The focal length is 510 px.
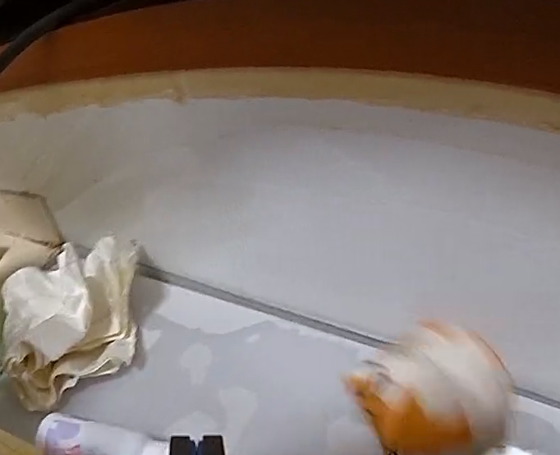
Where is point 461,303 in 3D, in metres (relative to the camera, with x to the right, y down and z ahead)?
(0.069, 0.026, 0.180)

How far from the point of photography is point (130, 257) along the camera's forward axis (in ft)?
0.80

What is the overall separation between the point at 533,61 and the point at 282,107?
8.7 cm

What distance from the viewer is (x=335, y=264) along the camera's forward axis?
204 mm

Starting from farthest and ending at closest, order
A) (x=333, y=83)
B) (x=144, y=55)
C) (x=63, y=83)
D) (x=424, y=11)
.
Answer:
(x=63, y=83)
(x=144, y=55)
(x=333, y=83)
(x=424, y=11)

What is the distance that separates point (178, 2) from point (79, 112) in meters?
0.10

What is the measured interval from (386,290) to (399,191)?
0.155ft

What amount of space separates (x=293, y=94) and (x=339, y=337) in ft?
0.36

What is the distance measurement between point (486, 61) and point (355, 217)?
0.08 metres

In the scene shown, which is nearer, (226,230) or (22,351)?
(22,351)

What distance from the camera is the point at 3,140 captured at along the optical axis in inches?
11.22

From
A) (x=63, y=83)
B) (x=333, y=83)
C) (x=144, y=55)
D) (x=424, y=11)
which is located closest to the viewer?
(x=424, y=11)

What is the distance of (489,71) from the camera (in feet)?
0.42

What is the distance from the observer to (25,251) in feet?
1.08

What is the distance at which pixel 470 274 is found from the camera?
17.1 centimetres

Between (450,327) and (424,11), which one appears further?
(450,327)

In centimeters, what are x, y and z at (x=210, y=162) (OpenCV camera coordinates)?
(-2.8, -2.7, 20.7)

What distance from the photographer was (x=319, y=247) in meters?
0.20

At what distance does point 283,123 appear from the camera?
17.7cm

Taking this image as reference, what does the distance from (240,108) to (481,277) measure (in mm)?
105

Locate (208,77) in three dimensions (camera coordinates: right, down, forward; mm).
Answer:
(-25, -56, 180)

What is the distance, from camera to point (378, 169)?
167mm

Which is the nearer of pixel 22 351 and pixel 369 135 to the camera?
pixel 369 135
